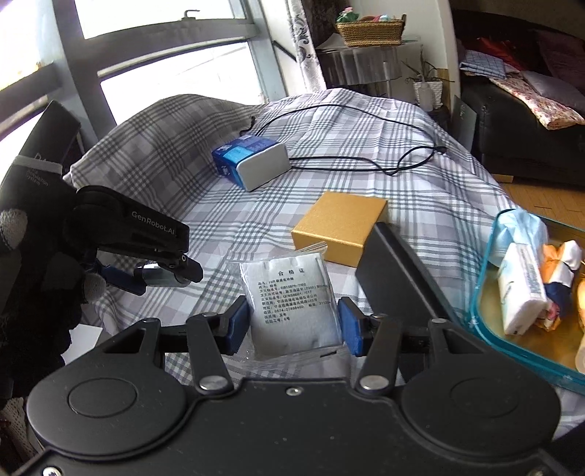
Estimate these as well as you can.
Determine whether the surface at (195, 197) is positioned at a distance of less than 20 centimetres from the camera. Format: JSON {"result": false}
Is the surface at (276, 290) nearer than 9 centimetres to the camera or not? Format: JSON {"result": false}
Given the surface at (460, 284) and the surface at (181, 64), return the one farther from the camera. Format: JSON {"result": "surface at (181, 64)"}
Please tell me whether the surface at (320, 21) or the surface at (288, 335) is farther from the camera. Format: JSON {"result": "surface at (320, 21)"}
How far away does the surface at (246, 48) sit from the point where this was shot, in cm? Format: JSON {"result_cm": 124.7}
need distance the surface at (320, 21) to the surface at (181, 64)
(Unit: cm) Format: JSON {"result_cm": 59.7}
